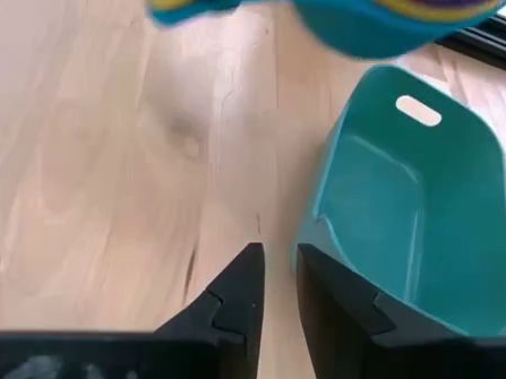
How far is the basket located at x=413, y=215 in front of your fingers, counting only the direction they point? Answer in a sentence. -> Only counting the approach direction, the basket located at x=413, y=215 is forward of the fingertip plane by 142 mm.
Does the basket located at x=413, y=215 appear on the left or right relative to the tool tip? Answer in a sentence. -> To reach the basket located at x=413, y=215, the hand has to go right.
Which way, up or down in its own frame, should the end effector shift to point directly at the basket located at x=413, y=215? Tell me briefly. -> Go down.
